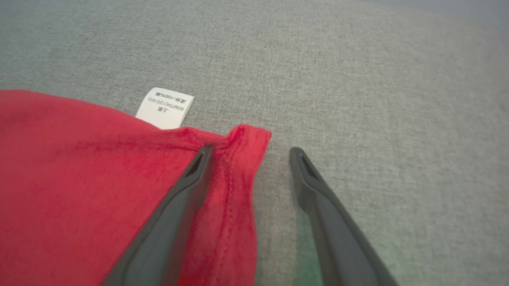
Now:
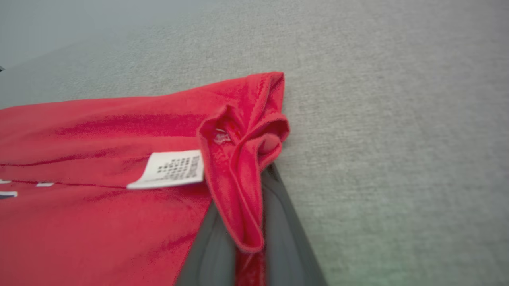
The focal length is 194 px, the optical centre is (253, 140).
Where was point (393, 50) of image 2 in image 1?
[409, 260]
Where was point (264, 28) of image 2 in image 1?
[240, 118]
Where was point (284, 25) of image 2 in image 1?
[270, 126]
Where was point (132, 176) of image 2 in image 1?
out of view
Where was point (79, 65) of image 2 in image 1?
out of view
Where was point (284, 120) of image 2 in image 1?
moved
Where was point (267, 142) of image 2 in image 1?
moved
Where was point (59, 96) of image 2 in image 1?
out of view
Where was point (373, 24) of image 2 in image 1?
[396, 179]
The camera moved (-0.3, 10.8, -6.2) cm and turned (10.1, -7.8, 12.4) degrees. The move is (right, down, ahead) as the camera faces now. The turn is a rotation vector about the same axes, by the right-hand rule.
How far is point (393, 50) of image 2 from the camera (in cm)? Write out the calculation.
In image 1: (409, 260)
Lens distortion: too large to triangulate
Estimated depth: about 12.4 cm
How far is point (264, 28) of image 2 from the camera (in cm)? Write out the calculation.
In image 1: (240, 118)
Lens distortion: small
Corrected for the turn = (240, 118) rotated by (-10.1, 7.8, -12.4) degrees = (266, 153)
Disparity in y = 153 - 28 = 125 px
Pixels from centre = 153 - 140 = 13 px
Depth = (focal length * move down - pixels from centre * move ahead) / disparity = (194 * 10.8 - 13 * (-6.2)) / 125 = (2095.2 - (-80.6)) / 125 = 2175.8 / 125 = 17.4 cm
